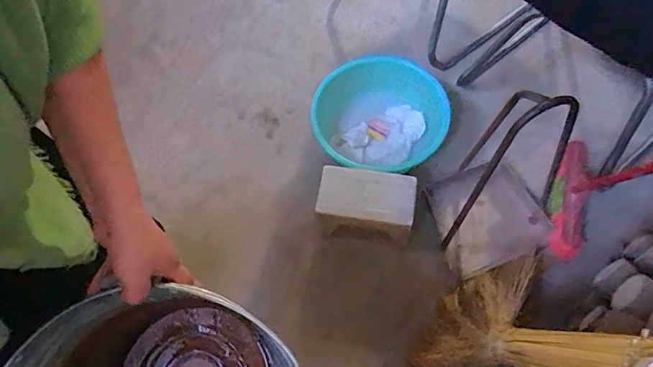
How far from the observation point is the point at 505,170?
120.2cm

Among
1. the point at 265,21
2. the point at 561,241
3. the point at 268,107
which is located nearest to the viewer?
the point at 561,241

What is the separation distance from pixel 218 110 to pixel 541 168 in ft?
3.113

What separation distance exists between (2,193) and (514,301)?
2.745 feet

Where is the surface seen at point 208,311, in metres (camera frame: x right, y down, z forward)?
(-0.188, 0.202, 0.695)

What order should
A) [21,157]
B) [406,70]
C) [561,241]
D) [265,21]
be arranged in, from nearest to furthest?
[21,157], [561,241], [406,70], [265,21]

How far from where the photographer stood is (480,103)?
132.7 cm

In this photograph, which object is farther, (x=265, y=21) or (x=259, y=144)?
(x=265, y=21)

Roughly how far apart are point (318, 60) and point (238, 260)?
0.687 metres

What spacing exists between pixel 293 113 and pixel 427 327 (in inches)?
27.81

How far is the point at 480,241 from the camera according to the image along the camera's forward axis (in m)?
1.137

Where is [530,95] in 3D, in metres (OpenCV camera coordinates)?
(0.349, -0.151, 0.749)

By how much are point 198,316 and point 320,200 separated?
44.3 centimetres

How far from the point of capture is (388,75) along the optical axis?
1.215 m

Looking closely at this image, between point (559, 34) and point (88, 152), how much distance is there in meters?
1.262

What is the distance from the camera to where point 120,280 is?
43.6 centimetres

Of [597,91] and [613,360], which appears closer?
[613,360]

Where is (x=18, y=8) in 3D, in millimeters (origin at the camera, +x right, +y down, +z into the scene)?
(-199, -113, 282)

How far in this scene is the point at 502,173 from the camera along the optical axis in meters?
1.199

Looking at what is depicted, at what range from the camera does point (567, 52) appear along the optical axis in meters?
1.255

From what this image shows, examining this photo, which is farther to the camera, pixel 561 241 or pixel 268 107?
pixel 268 107

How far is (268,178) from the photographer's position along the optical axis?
1.238m

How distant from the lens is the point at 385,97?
1233 mm
